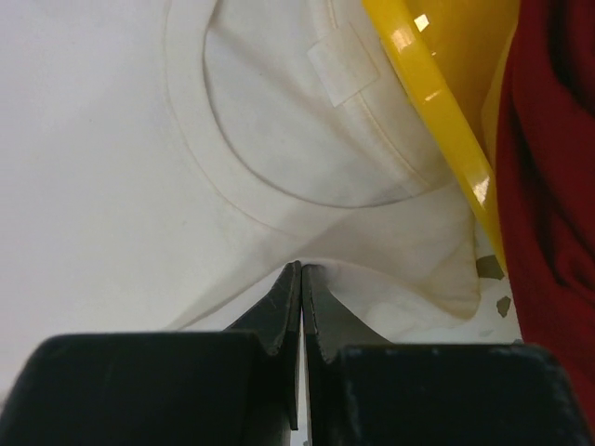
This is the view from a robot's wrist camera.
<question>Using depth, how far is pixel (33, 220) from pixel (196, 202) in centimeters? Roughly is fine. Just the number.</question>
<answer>11</answer>
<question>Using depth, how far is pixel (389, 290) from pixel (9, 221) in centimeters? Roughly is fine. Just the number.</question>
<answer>25</answer>
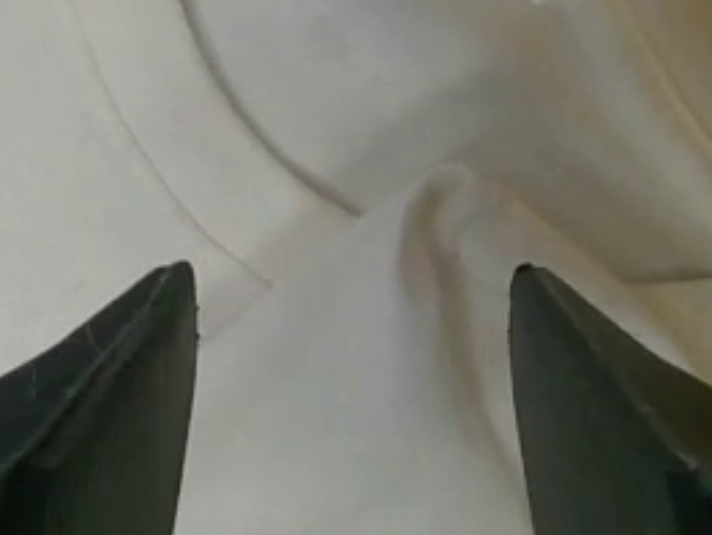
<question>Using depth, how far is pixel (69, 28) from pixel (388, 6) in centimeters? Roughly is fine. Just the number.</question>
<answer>6</answer>
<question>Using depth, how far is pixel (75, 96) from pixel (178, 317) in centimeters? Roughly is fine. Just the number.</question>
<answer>9</answer>
